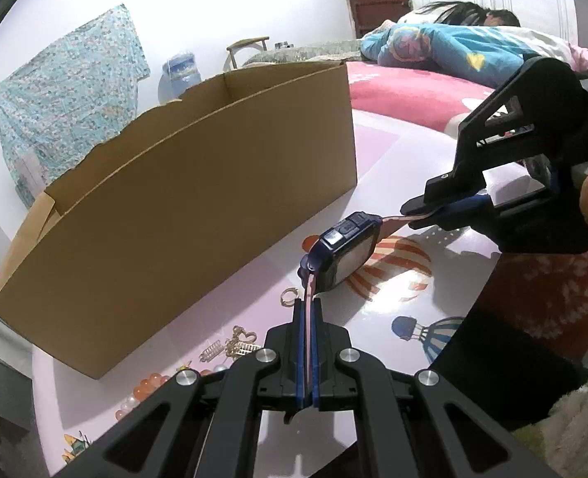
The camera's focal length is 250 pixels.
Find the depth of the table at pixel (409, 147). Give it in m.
Roughly 0.237 m from the viewpoint.
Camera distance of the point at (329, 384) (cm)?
Estimated at 6.9 cm.
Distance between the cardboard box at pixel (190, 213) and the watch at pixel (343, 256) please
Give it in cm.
About 8.7 cm.
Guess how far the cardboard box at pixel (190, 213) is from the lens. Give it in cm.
Depth: 13.5 cm.
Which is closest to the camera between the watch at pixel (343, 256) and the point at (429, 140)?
Looks like the watch at pixel (343, 256).
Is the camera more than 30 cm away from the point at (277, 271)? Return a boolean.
False
